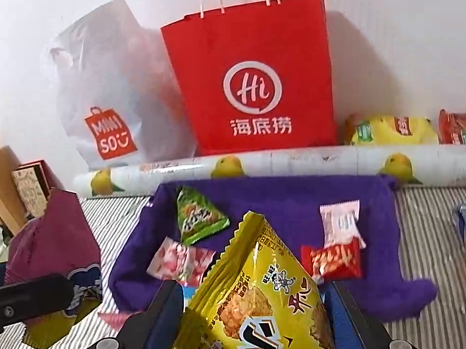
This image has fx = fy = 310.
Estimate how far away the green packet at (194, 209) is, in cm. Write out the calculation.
True size ≈ 7.6 cm
Opposite edges: (183, 186), (207, 235)
Size in the image = √((207 - 183)² + (235 - 186)²) = 55 px
Depth = focal length × true size / size in the image = 310 × 7.6 / 55 = 42.8 cm
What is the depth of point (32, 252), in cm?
12.5
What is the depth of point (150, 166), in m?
0.486
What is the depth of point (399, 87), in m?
0.481
